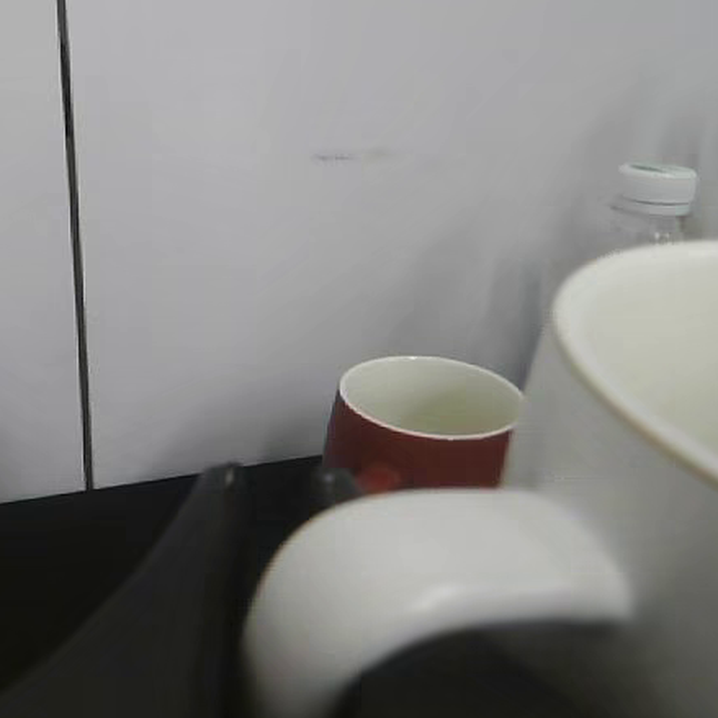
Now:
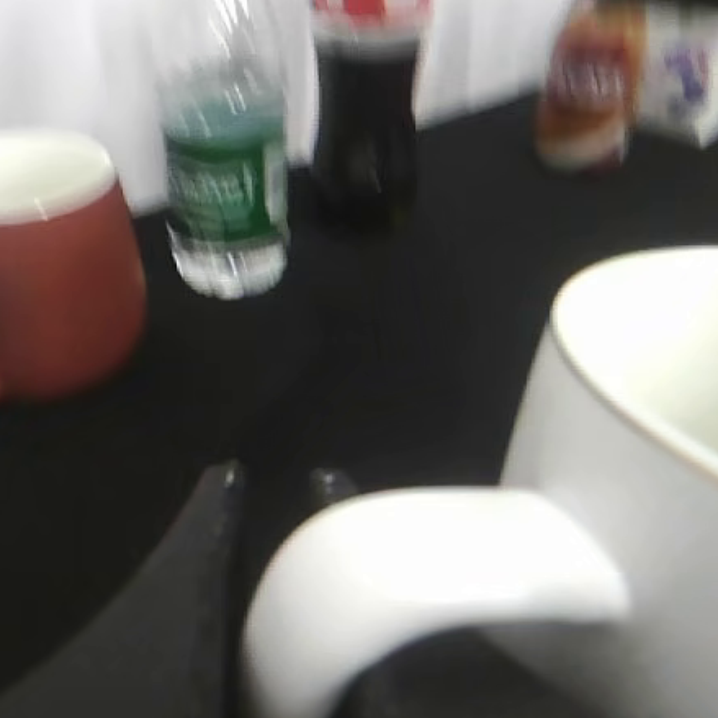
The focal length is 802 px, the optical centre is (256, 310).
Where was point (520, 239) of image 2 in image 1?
out of view
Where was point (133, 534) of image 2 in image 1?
out of view
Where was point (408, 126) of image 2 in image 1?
out of view
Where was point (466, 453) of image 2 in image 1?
out of view
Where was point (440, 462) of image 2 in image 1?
out of view
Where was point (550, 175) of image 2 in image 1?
out of view
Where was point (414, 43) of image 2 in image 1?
out of view
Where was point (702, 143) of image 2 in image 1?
out of view
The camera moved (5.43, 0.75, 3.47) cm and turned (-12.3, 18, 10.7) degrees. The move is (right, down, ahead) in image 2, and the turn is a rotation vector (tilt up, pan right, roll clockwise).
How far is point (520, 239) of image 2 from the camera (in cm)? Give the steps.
Same point in image 1: out of view, so can't triangulate
Depth by eye ≈ 40.6 cm
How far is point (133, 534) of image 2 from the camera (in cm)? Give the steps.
Same point in image 1: out of view, so can't triangulate
Depth by eye ≈ 24.6 cm
